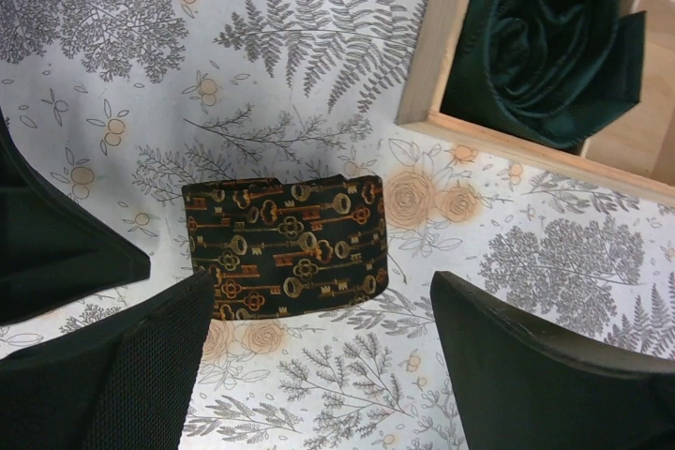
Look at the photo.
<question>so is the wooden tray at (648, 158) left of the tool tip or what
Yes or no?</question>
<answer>no</answer>
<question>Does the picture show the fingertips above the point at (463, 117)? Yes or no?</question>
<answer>no</answer>
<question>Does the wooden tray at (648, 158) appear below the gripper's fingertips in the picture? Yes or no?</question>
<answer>no</answer>
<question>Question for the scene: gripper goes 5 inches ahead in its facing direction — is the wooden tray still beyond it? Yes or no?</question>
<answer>yes</answer>
